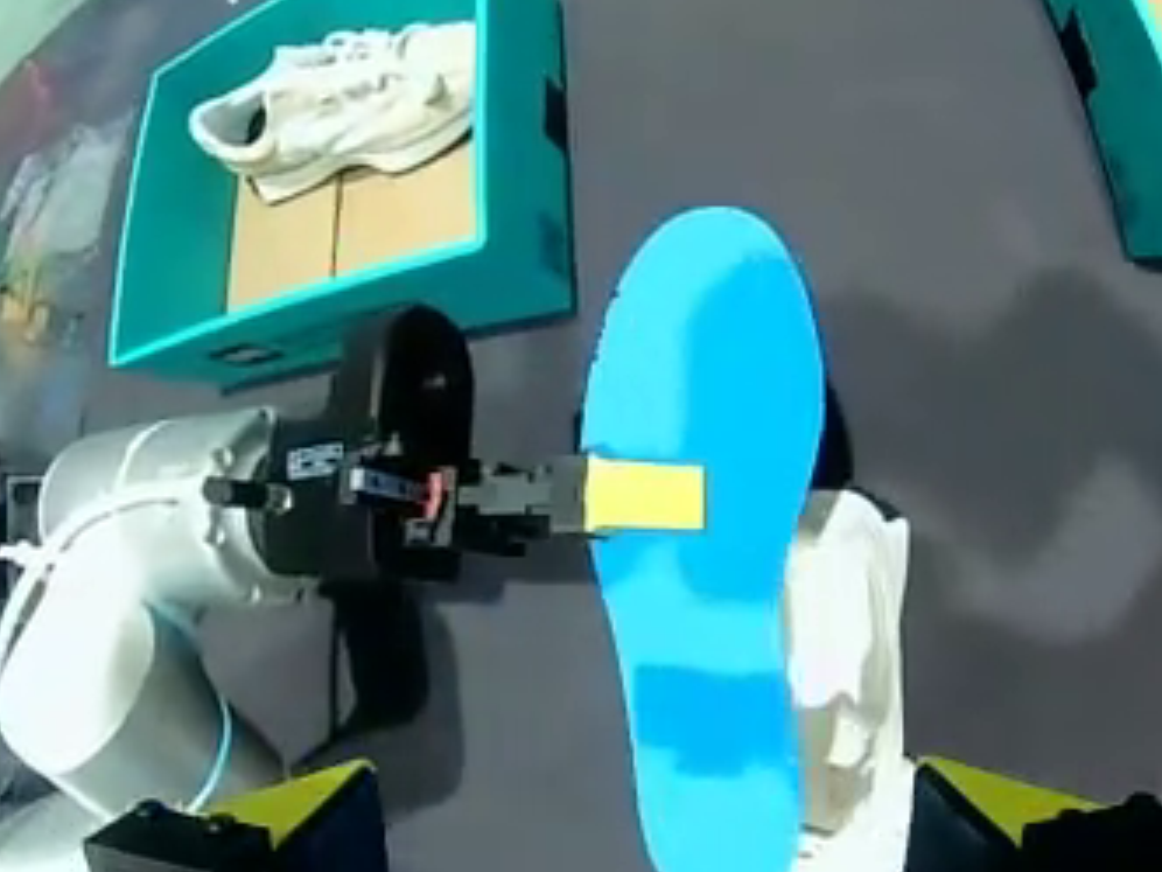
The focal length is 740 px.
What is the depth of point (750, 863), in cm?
24.9
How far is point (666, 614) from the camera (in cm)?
25.6
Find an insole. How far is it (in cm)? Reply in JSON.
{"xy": [712, 358], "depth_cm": 26.1}
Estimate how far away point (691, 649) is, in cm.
25.4
